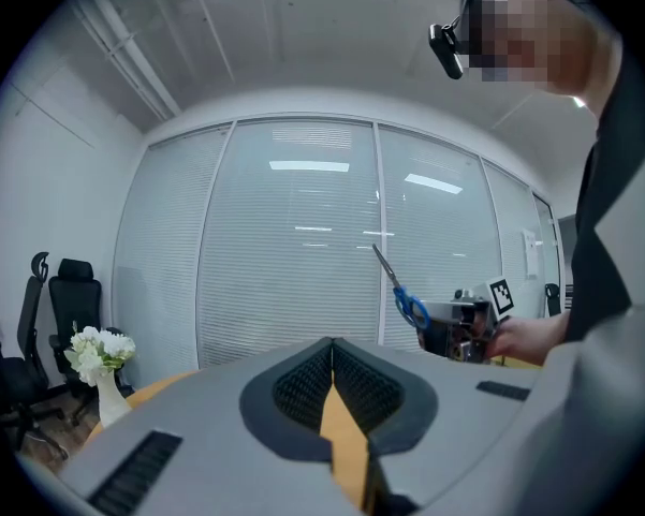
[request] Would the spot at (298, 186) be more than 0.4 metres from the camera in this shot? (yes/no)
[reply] yes
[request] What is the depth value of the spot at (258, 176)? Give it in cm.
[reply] Maybe 93.7 centimetres.
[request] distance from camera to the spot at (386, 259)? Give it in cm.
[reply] 87.7 centimetres.
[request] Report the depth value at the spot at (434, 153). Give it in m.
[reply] Around 1.009 metres.
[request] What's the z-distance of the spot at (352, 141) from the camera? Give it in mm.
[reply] Around 991 millimetres.
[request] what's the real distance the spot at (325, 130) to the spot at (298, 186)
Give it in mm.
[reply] roughly 523 millimetres
